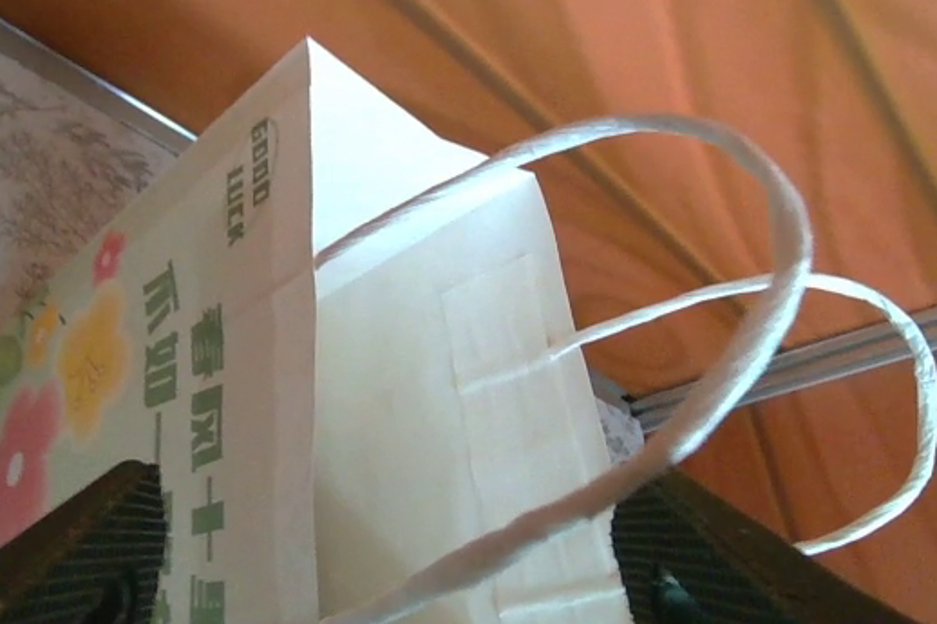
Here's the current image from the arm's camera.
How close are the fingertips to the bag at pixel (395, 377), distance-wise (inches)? 6.8 inches
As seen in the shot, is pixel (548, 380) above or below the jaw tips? above
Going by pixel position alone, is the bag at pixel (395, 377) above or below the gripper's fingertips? above
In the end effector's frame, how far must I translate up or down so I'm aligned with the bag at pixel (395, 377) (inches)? 3.5 inches down
